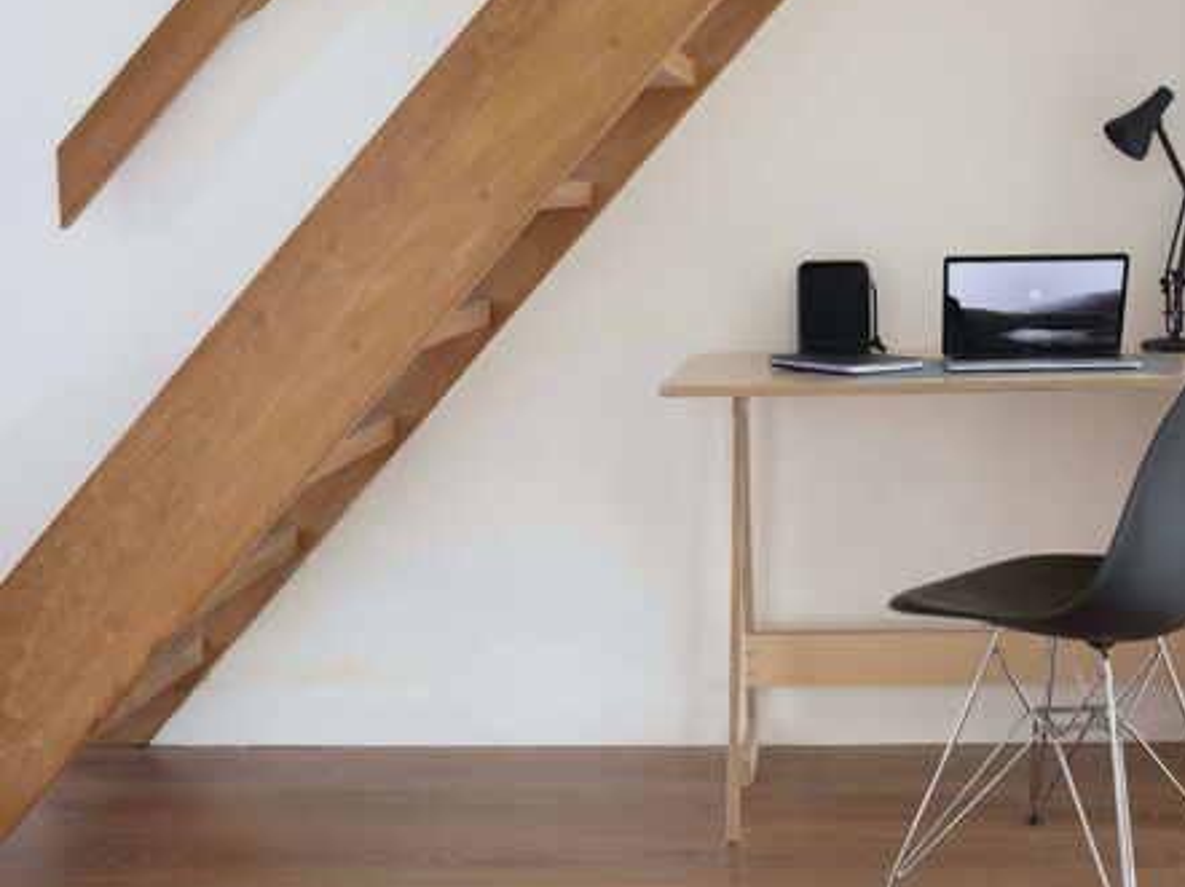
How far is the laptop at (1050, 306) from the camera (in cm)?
359.4
